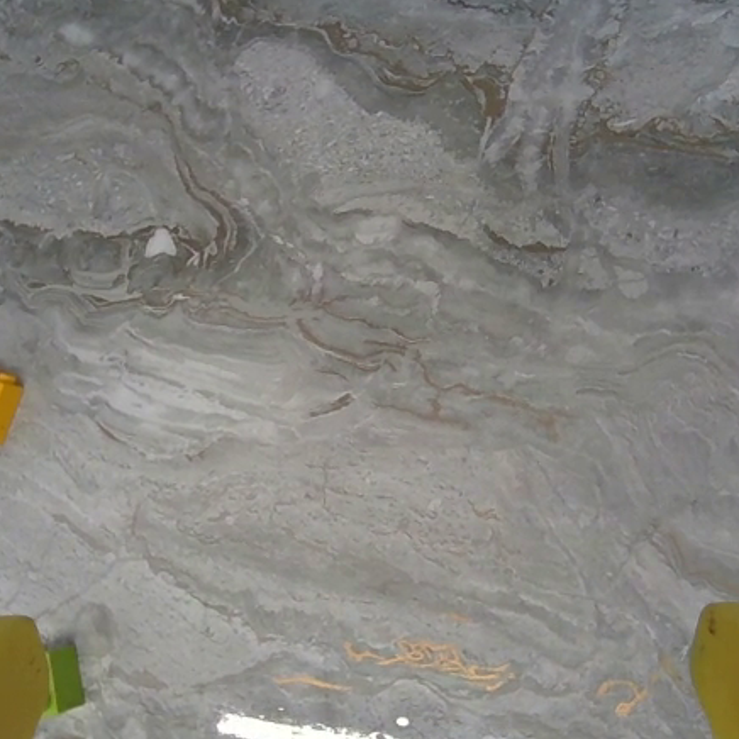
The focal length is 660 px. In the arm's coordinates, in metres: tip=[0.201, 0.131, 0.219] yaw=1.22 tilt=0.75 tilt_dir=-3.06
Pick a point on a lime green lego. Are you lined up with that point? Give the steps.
Lime green lego: pixel (66, 690)
Going straight down, the gripper lands at: (546, 570)
Error right in the image ~ -0.248 m
Error up in the image ~ -0.060 m
Image right, in the arm's axes = (cos(yaw), sin(yaw)) = (cos(1.22), sin(1.22)) = (0.344, 0.939)
Image up, in the arm's axes = (-sin(yaw), cos(yaw)) = (-0.939, 0.344)
Move = error right * image right + error up * image up = -0.248 * (0.344, 0.939) + (-0.060) * (-0.939, 0.344) = (-0.029, -0.254) m
Target = tip + move = (0.201, 0.131) + (-0.029, -0.254) = (0.172, -0.123) m
Distance to move = sqrt((-0.029)**2 + (-0.254)**2) = 0.256 m
Lined up (within 0.02 m)? 0.256 >= 0.02, so no
